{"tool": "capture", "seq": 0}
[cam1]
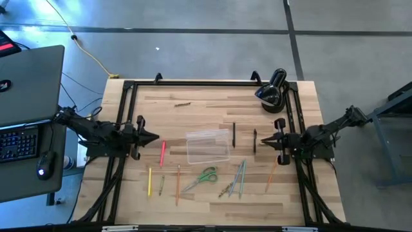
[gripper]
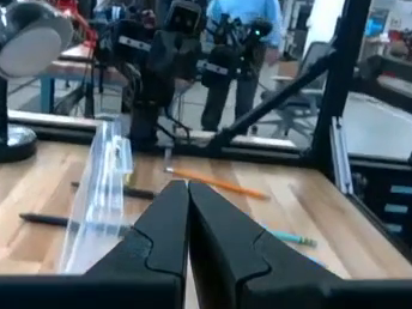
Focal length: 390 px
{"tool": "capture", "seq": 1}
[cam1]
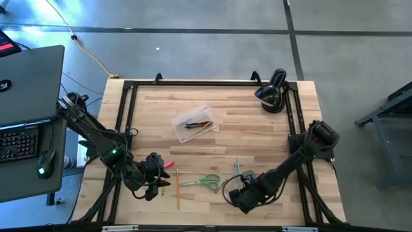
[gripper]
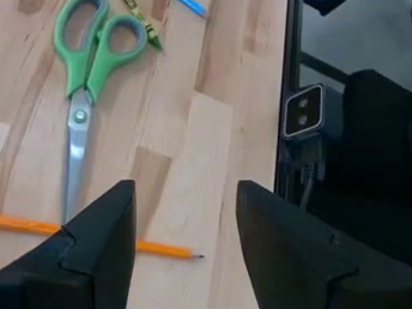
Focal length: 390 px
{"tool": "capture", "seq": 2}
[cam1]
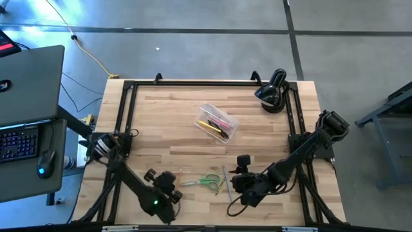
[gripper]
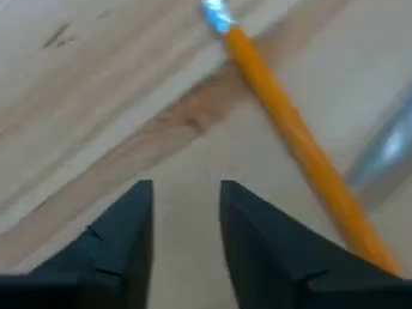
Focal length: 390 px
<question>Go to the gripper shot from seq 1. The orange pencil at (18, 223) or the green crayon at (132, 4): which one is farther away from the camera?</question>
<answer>The green crayon.</answer>
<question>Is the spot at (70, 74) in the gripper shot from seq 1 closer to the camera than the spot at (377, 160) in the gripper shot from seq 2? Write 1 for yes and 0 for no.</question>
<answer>0</answer>
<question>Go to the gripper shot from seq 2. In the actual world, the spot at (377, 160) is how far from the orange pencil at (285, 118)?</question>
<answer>3.1 centimetres.</answer>
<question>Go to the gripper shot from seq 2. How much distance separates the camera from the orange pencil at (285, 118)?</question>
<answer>12.8 centimetres.</answer>
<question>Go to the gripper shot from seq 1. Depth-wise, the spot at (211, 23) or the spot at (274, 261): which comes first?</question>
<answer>The spot at (274, 261).</answer>
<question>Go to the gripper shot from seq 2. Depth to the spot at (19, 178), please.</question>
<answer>13.6 centimetres.</answer>
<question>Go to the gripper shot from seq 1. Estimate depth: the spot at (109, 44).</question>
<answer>31.5 centimetres.</answer>
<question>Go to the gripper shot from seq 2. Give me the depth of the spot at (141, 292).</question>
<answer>8.1 centimetres.</answer>
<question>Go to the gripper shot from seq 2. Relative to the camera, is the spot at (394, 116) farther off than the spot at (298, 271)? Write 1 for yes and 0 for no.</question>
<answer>1</answer>
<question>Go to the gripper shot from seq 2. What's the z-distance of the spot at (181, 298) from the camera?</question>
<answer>12.7 centimetres.</answer>
